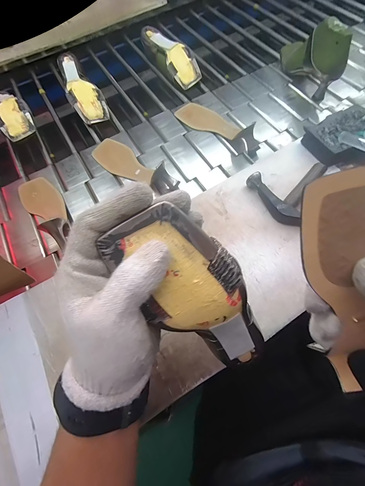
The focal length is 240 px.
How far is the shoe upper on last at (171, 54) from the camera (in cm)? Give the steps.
Opposite edges: (145, 26), (197, 83)
Actual span ≈ 21.5 cm
Apparent span = sqrt((197 - 145)^2 + (83 - 26)^2) = 77 px
Distance = focal length * actual span / apparent span = 240 * 21.5 / 77 = 67.0 cm
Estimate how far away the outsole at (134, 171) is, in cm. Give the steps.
Opposite edges: (94, 148), (178, 187)
Actual span ≈ 20.0 cm
Apparent span = sqrt((178 - 94)^2 + (187 - 148)^2) = 93 px
Distance = focal length * actual span / apparent span = 240 * 20.0 / 93 = 51.6 cm
